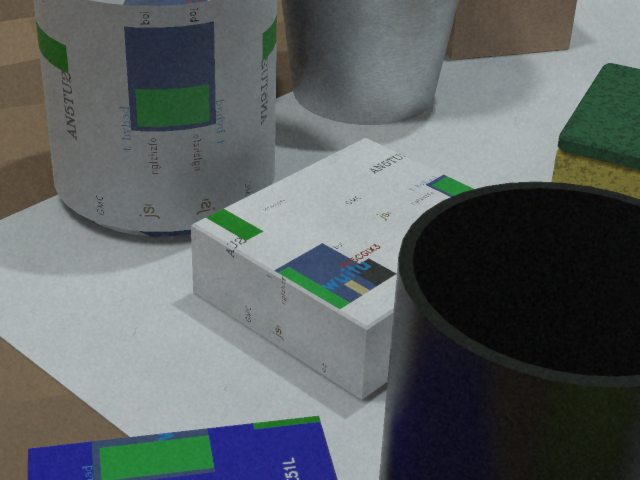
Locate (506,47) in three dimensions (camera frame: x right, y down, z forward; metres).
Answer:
(0.089, -0.092, 0.543)

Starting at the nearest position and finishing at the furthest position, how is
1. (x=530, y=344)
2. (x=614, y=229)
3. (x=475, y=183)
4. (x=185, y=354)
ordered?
(x=614, y=229) < (x=530, y=344) < (x=185, y=354) < (x=475, y=183)

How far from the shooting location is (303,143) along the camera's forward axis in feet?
1.54

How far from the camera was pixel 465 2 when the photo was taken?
0.52 m

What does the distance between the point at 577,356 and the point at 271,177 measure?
0.17 meters

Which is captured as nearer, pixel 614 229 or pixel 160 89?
pixel 614 229

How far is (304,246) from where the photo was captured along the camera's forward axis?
35.6cm

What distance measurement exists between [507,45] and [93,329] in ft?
0.89

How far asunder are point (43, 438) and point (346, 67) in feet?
0.69

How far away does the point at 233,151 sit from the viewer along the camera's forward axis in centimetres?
39.4

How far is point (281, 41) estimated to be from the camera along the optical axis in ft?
1.81

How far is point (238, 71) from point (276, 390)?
10.9cm

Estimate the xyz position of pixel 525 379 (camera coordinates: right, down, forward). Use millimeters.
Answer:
(38, 26, 211)

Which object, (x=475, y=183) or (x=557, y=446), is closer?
(x=557, y=446)

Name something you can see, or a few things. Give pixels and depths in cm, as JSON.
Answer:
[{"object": "box", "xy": [321, 258], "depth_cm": 35.1}]

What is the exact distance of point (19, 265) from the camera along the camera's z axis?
390mm

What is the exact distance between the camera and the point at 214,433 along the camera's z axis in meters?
0.28

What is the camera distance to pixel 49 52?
38.0 centimetres
